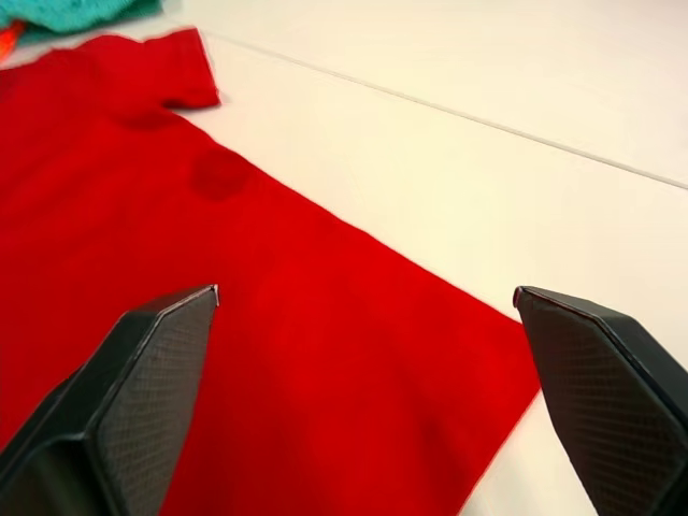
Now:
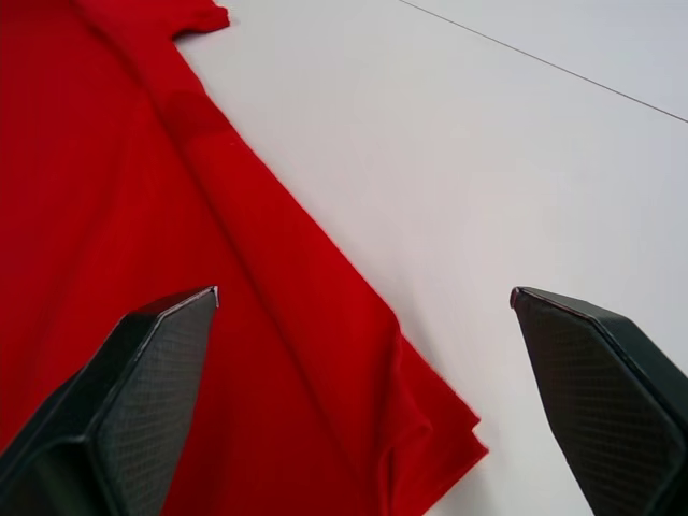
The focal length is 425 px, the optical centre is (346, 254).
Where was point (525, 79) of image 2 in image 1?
[418, 123]
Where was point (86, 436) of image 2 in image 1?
on the gripper
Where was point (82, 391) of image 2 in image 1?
on the gripper
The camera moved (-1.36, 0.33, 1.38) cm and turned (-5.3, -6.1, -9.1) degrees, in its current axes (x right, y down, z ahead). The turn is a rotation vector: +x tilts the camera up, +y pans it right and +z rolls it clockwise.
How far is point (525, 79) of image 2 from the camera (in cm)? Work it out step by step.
Same point in image 1: (418, 123)
Lens distortion: small
Without the rotation = (418, 123) rotated by (5.3, 6.1, 9.1) degrees = (493, 92)
Disparity in x = 493 - 525 = -32 px
Pixels from centre = 493 - 346 = 147 px
Depth = (focal length * move right - pixels from centre * move ahead) / disparity = (425 * (-1.36) - 147 * 1.38) / (-32) = (-578 - 202.86) / (-32) = -780.86 / (-32) = 24.4 cm
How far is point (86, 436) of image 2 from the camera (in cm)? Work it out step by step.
Same point in image 1: it moves with the camera, so can't triangulate
Depth: about 5.3 cm
